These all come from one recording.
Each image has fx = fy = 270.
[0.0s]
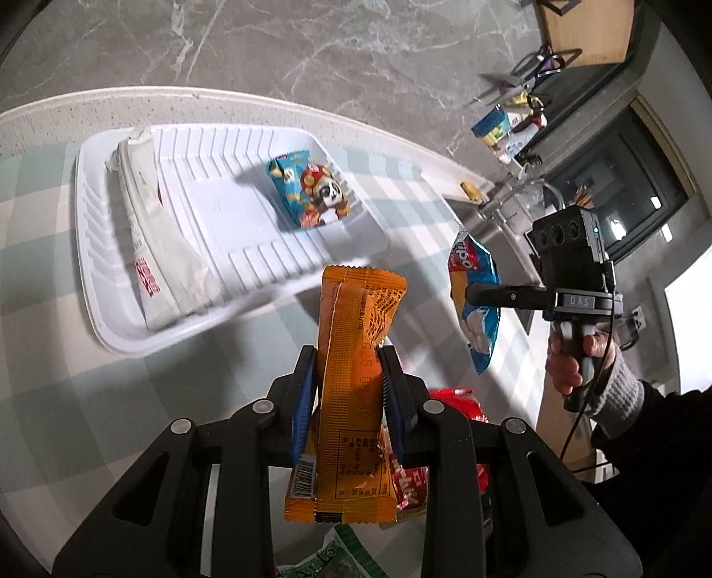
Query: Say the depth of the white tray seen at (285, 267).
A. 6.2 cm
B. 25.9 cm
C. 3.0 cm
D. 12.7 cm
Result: B
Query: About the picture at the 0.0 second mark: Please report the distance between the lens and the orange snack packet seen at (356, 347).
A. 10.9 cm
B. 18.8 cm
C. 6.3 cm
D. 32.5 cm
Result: A
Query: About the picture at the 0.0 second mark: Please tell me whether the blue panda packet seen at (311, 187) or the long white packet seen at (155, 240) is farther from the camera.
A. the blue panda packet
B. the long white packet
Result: A
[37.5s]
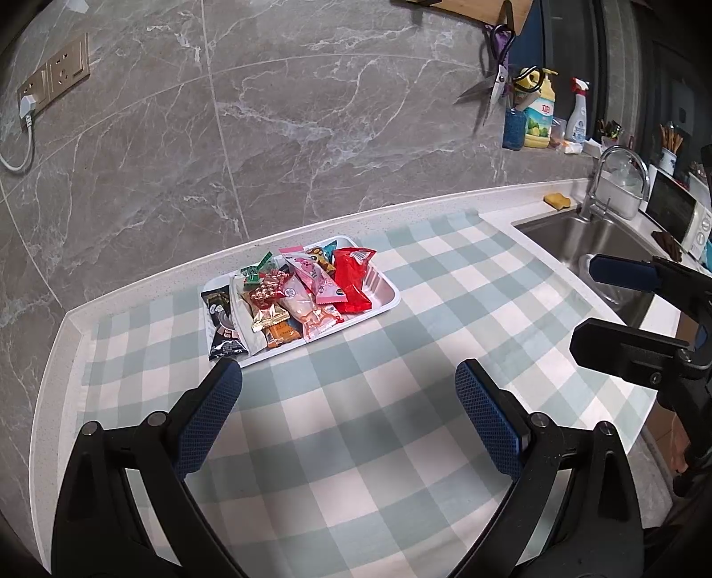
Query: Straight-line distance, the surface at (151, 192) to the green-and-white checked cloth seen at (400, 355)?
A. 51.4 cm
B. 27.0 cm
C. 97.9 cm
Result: A
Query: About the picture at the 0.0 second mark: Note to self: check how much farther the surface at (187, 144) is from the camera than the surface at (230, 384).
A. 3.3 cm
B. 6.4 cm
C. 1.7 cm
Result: B
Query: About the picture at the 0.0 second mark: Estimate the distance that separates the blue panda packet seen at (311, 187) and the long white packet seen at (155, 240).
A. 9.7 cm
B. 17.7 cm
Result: B
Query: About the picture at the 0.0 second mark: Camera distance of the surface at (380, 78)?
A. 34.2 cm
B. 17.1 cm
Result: A
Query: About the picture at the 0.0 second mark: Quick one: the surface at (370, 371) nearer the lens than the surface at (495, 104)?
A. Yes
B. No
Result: A
